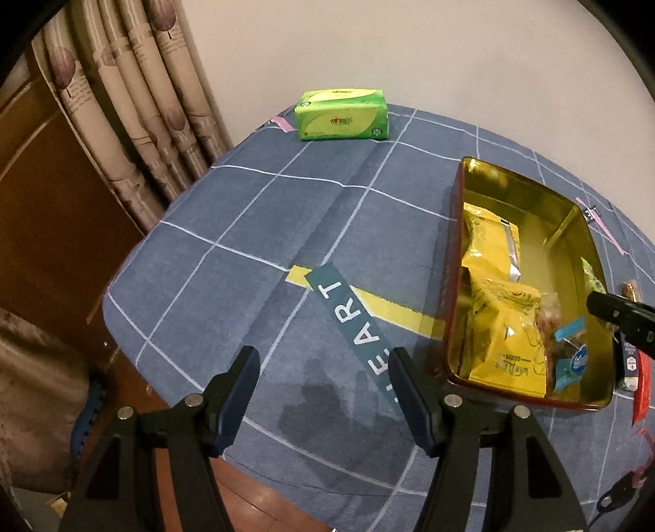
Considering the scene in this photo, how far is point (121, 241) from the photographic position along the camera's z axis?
0.58 m

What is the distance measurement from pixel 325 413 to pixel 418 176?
0.28 m

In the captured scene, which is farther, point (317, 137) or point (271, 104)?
point (271, 104)

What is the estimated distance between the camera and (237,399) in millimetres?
79

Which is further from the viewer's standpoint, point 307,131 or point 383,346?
point 307,131

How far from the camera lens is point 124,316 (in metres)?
0.22

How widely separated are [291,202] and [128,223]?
0.62m

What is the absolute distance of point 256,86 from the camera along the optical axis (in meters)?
0.50

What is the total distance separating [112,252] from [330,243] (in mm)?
751

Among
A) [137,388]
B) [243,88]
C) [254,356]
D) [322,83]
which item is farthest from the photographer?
[137,388]

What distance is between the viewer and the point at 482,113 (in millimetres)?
323

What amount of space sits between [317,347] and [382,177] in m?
0.21

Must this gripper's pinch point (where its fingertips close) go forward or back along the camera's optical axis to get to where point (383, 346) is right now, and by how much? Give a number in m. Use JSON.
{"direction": "forward", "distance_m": 0.050}

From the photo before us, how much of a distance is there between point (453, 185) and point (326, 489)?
306 millimetres

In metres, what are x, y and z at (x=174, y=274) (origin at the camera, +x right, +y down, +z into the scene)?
(-0.161, -0.008, 0.239)

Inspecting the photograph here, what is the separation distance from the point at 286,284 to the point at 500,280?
7.05 inches

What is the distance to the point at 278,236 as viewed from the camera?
24.6 centimetres

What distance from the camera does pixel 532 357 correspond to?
11.6 cm

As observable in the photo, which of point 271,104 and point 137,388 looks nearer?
point 271,104

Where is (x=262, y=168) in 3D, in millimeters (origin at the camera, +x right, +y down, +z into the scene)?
(-83, -158, 319)

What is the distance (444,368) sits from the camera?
4.88 inches

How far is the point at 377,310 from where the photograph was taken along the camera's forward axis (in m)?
0.19

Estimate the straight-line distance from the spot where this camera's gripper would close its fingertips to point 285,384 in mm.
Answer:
64

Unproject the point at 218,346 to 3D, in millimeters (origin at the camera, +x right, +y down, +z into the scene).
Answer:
(-87, 54, 193)

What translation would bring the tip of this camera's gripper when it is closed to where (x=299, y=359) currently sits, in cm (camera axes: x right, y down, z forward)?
(-1.7, 2.3, 5.0)

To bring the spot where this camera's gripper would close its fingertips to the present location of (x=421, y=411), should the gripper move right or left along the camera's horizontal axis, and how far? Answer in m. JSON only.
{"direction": "right", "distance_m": 0.033}

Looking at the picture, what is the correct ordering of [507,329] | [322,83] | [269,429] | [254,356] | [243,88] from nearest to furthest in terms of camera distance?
[254,356] < [507,329] < [269,429] < [322,83] < [243,88]
